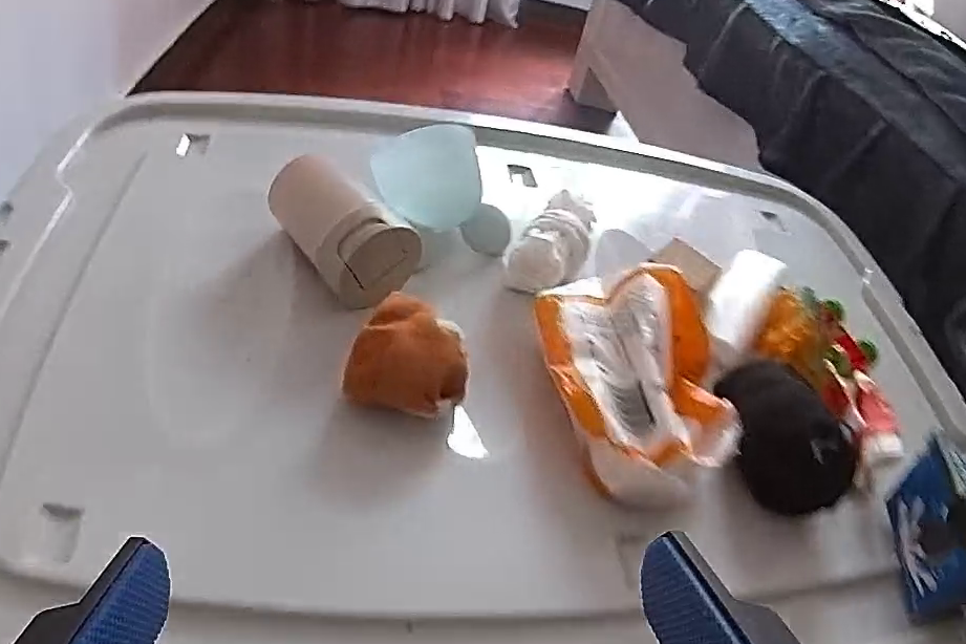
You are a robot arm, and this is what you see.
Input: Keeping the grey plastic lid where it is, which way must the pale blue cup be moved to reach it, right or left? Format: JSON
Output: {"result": "left"}
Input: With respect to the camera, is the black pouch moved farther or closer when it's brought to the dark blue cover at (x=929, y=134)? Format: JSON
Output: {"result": "farther"}
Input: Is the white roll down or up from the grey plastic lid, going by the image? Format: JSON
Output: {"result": "up"}
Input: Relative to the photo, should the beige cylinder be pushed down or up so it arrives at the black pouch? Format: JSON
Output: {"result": "down"}
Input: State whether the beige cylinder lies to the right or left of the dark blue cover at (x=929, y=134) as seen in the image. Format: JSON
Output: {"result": "left"}
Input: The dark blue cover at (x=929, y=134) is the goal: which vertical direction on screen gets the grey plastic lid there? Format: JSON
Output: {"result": "up"}
